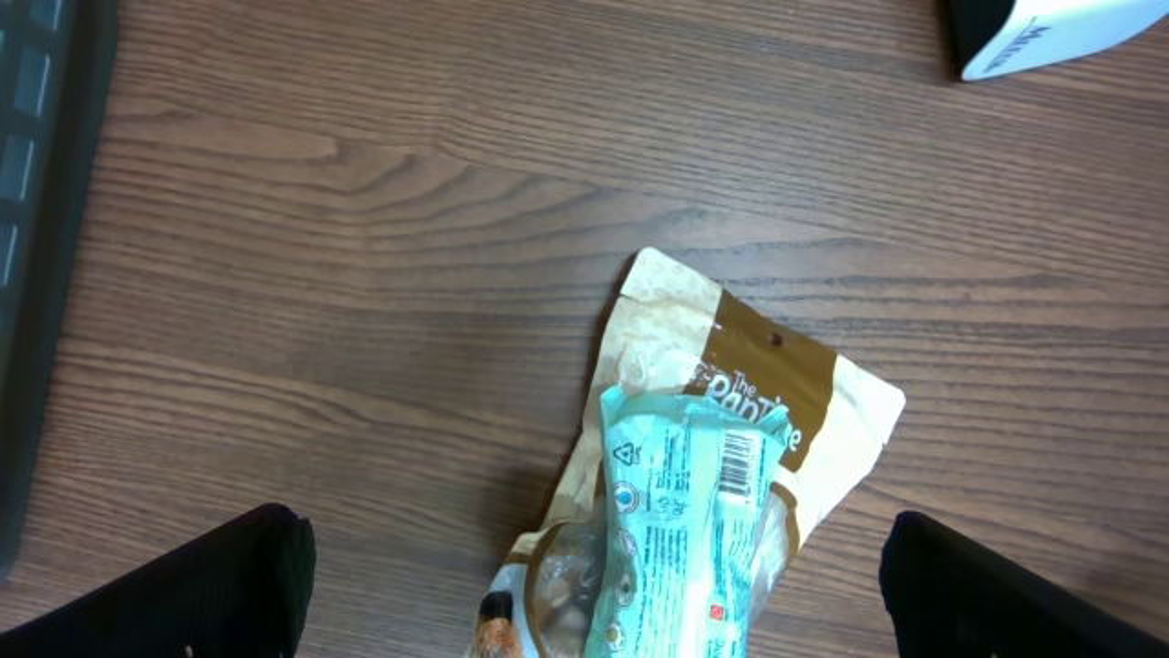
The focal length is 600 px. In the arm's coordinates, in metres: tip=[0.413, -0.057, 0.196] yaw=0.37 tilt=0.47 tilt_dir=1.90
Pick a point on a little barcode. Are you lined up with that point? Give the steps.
Little barcode: at (737, 445)
Spot straight below the gripper: (577, 404)
Error right in the picture ~ 0.066 m
Error up in the picture ~ -0.010 m
Picture right, in the arm's axes = (cos(yaw), sin(yaw)) = (cos(0.37), sin(0.37)) = (0.932, 0.362)
Picture up, in the arm's axes = (-sin(yaw), cos(yaw)) = (-0.362, 0.932)
Move = error right * picture right + error up * picture up = 0.066 * (0.932, 0.362) + (-0.010) * (-0.362, 0.932) = (0.065, 0.015) m
Target = tip + move = (0.413, -0.057) + (0.065, 0.015) = (0.478, -0.042) m
Length of the move = sqrt(0.065**2 + 0.015**2) = 0.067 m
Lined up (within 0.02 m)? 0.067 >= 0.02, so no
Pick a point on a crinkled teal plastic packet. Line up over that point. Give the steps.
Crinkled teal plastic packet: at (691, 457)
Spot straight below the gripper: (577, 404)
Error right in the picture ~ 0.047 m
Error up in the picture ~ -0.016 m
Picture right, in the arm's axes = (cos(yaw), sin(yaw)) = (cos(0.37), sin(0.37)) = (0.932, 0.362)
Picture up, in the arm's axes = (-sin(yaw), cos(yaw)) = (-0.362, 0.932)
Move = error right * picture right + error up * picture up = 0.047 * (0.932, 0.362) + (-0.016) * (-0.362, 0.932) = (0.050, 0.002) m
Target = tip + move = (0.413, -0.057) + (0.050, 0.002) = (0.463, -0.055) m
Length of the move = sqrt(0.050**2 + 0.002**2) = 0.050 m
Lined up to begin with (within 0.02 m)? 0.050 >= 0.02, so no
